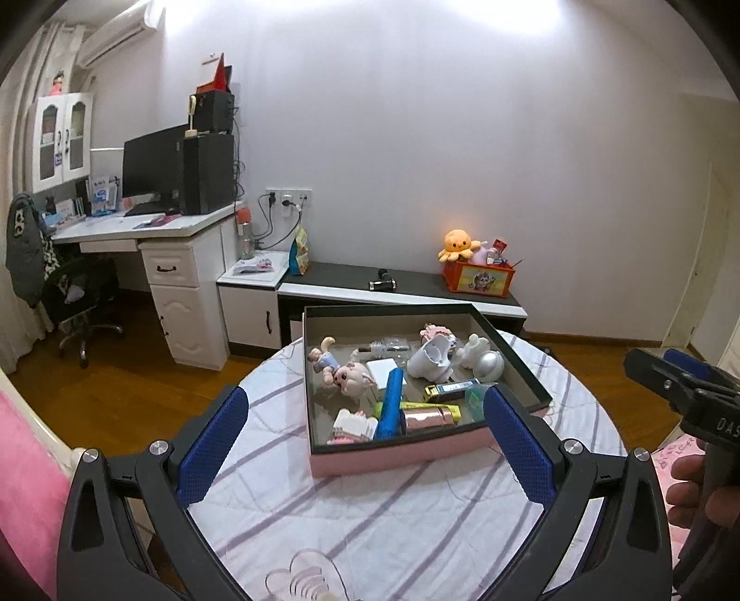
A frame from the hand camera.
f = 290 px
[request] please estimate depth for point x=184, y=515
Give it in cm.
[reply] 4.1 centimetres
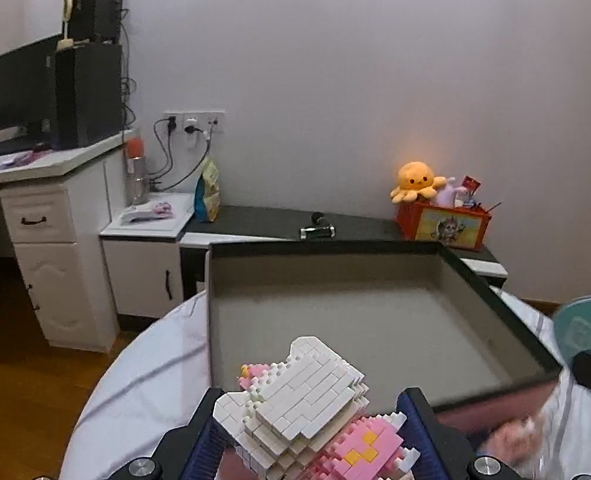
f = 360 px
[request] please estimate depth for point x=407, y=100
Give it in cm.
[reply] 130.2 centimetres
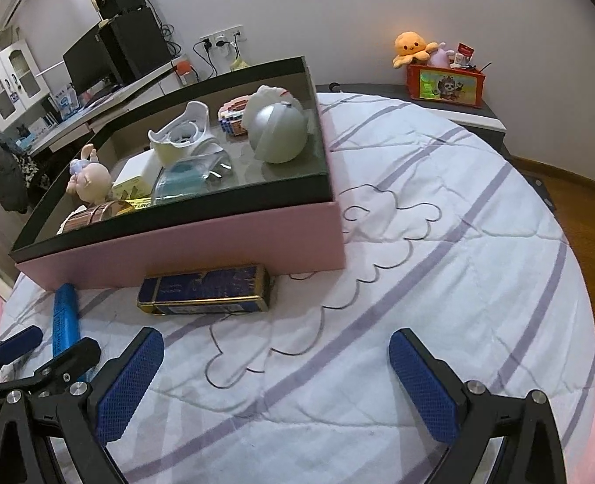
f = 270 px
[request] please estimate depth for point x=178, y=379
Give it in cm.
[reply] 11.3 centimetres
